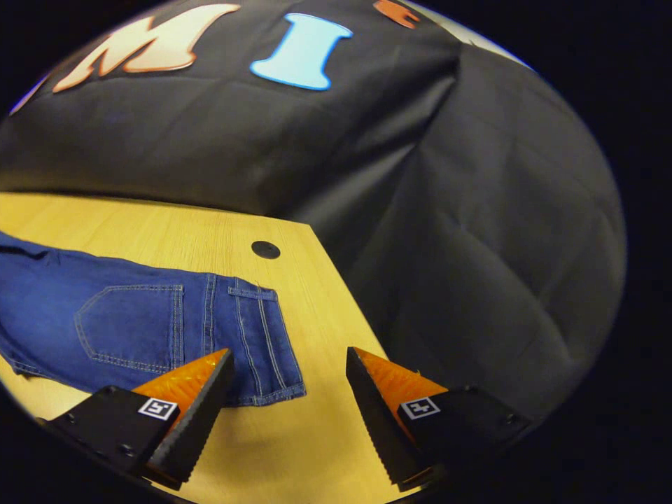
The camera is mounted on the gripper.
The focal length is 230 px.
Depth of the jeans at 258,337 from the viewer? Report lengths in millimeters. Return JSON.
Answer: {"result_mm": 229}
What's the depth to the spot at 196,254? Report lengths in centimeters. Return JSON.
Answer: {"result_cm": 31.3}
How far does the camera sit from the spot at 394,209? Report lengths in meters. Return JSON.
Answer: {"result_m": 0.667}
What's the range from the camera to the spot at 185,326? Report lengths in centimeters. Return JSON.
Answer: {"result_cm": 19.1}
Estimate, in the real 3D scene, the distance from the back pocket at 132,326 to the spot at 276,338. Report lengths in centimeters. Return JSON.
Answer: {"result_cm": 17.0}
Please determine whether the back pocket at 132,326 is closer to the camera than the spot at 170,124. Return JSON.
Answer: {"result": true}
